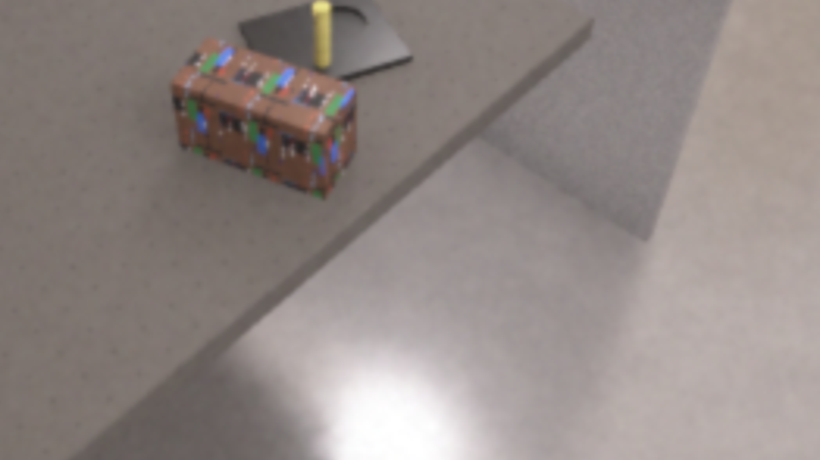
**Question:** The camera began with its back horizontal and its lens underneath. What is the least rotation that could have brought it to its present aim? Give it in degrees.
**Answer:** ~39°

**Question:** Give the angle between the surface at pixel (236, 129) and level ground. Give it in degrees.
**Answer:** ~90°

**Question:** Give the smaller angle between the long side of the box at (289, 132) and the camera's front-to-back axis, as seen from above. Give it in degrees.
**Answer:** ~70°

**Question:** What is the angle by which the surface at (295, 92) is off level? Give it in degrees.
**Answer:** ~0°

